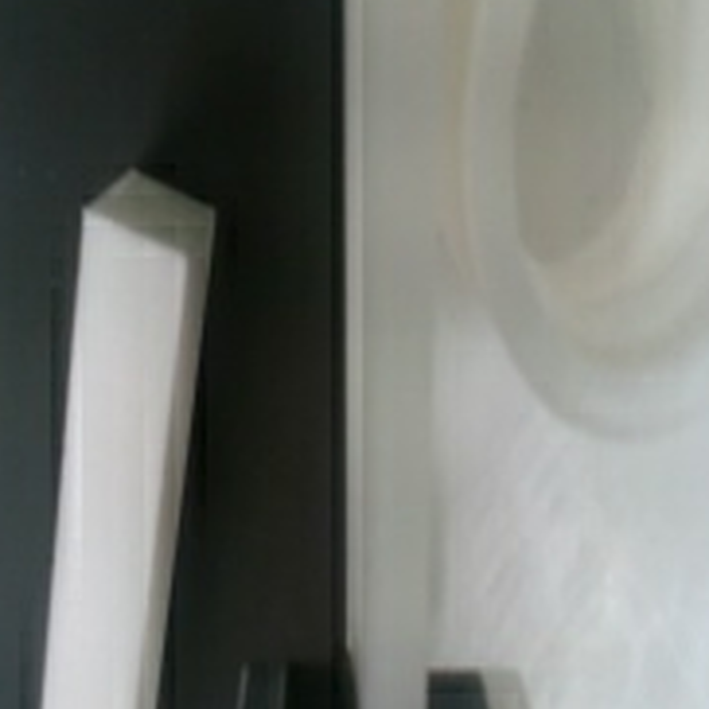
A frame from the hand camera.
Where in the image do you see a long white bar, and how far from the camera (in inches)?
x=111, y=492, 5.0 inches
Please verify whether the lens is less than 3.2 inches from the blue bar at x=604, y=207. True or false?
This image doesn't seem to have a blue bar in it.
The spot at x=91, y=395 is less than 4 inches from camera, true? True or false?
False.
